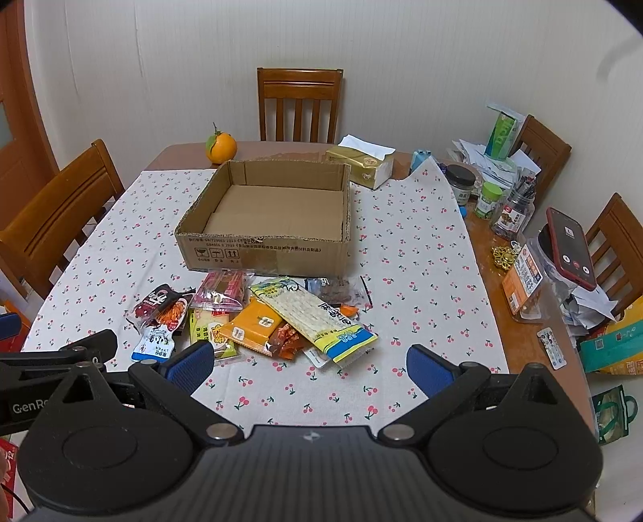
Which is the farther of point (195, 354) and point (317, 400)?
point (317, 400)

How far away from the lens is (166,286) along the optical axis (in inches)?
16.90

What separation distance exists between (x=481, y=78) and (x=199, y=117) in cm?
145.7

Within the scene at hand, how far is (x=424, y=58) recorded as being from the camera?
3.423 feet

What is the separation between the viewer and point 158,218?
554 millimetres

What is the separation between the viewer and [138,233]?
526 mm

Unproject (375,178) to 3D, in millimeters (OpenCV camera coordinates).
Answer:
(141, -211, 620)

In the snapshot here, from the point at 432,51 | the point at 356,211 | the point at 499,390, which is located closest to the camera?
the point at 499,390

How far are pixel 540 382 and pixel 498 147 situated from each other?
1392 millimetres

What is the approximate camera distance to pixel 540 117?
106.3cm

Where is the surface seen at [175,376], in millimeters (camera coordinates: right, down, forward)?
(-50, 37, 98)

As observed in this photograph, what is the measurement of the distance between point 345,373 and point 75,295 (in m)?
0.476

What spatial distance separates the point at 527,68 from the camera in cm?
92.4

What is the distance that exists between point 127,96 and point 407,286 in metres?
1.733

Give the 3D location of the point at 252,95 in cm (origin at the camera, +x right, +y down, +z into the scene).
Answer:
(-29.0, -88.7, 126.2)

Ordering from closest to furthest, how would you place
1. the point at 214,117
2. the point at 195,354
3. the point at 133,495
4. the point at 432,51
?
the point at 133,495, the point at 195,354, the point at 432,51, the point at 214,117

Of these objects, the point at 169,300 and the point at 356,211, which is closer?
the point at 169,300

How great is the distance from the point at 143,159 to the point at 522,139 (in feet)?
7.176

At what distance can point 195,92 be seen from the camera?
123.8 centimetres

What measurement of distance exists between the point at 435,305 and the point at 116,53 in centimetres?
183.5

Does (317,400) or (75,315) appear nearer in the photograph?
(317,400)

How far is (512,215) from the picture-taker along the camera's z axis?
515mm

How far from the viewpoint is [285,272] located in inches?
17.74
